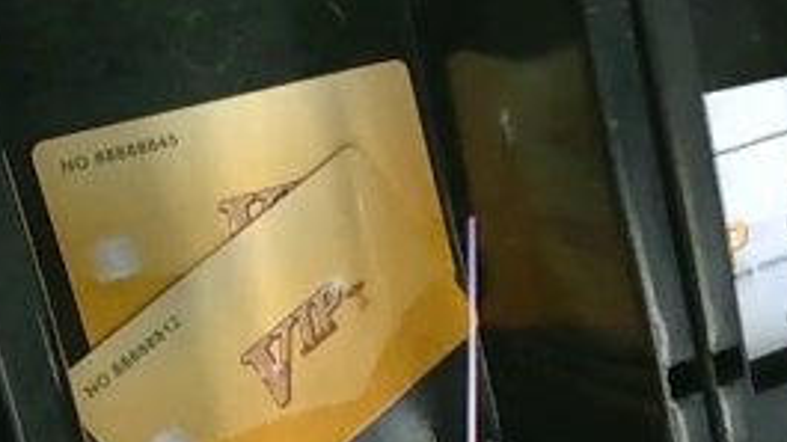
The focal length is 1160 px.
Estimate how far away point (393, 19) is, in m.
0.27
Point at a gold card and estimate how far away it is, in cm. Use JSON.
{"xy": [322, 312], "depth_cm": 26.5}
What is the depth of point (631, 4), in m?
0.21
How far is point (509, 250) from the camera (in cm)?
25.9
